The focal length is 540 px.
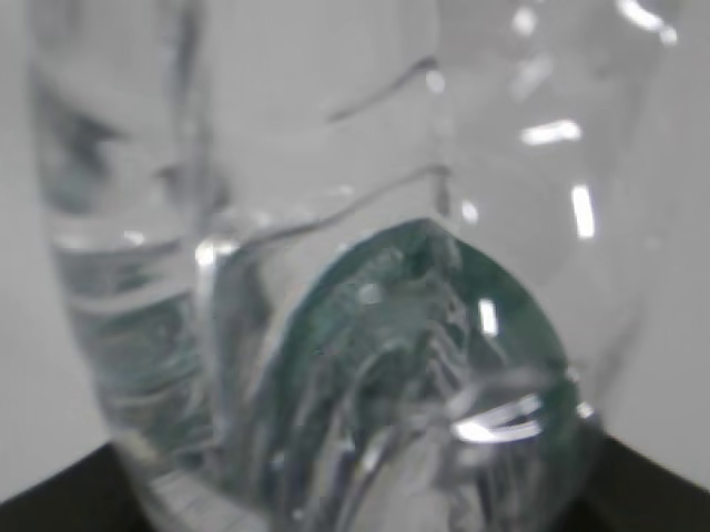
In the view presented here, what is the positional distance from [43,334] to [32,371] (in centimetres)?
2.2

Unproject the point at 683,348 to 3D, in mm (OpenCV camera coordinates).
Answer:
(162, 51, 272)

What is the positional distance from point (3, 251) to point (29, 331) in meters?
0.050

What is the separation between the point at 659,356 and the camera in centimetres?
27.8

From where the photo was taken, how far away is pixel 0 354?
29.7 cm

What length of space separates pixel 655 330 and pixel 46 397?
34.3 cm

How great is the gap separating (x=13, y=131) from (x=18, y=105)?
0.047 feet

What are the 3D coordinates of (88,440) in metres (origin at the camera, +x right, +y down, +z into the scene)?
(-0.175, 0.127, 0.357)

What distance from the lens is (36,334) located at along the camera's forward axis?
0.317 m

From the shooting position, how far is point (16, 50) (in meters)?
0.294

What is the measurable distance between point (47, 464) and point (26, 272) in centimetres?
11.8

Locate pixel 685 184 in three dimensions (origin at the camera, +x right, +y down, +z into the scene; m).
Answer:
(0.173, -0.032, 0.289)

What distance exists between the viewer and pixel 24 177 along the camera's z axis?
11.98 inches

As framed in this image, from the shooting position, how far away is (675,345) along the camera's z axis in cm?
27.5

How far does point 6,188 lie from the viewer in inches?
11.57

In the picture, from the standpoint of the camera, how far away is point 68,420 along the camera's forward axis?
0.342 metres

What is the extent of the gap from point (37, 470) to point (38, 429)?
24 mm

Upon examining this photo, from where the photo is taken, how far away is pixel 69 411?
343 millimetres
